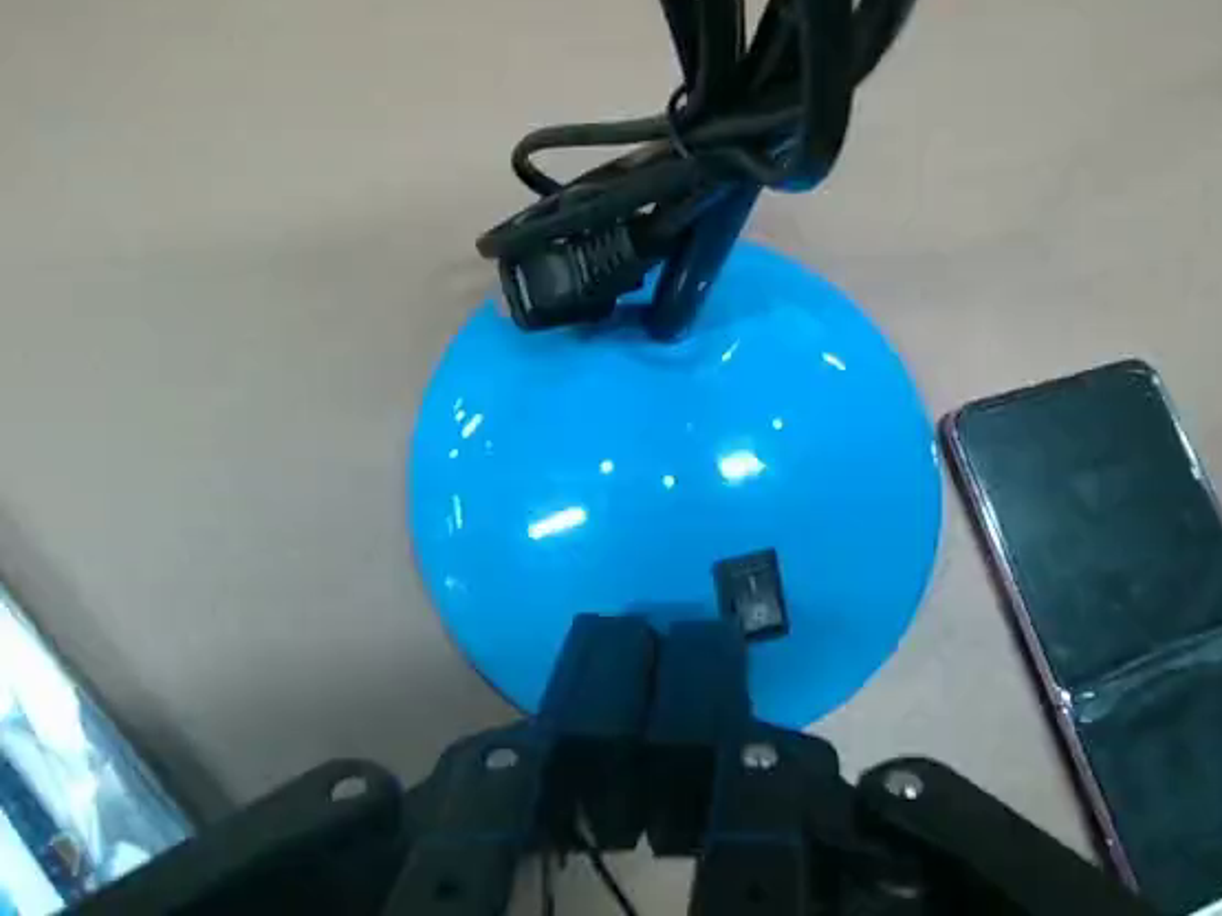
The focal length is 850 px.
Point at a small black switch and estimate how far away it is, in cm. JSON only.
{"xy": [749, 593], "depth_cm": 18.7}
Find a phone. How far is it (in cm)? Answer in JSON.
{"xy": [1170, 633], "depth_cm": 23.3}
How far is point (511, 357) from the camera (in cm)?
21.7
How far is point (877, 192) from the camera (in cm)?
27.0
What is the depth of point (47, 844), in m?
0.170
